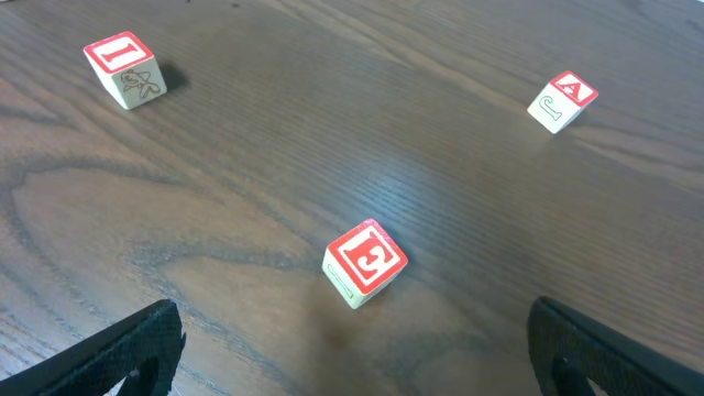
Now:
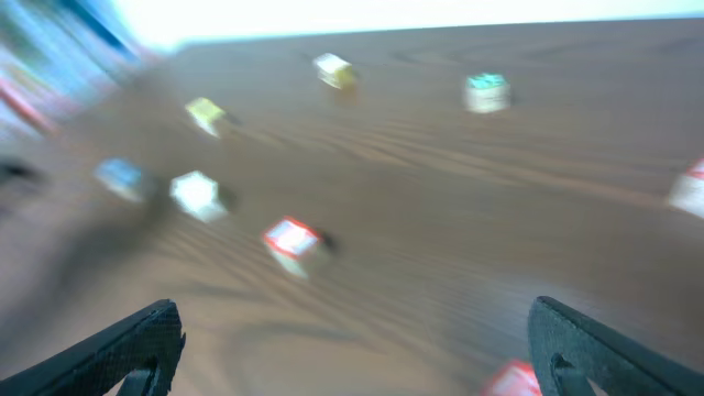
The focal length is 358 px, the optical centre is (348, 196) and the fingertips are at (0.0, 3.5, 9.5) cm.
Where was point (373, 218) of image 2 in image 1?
[237, 62]
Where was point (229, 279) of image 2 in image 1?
[25, 98]
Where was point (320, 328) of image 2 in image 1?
[142, 168]
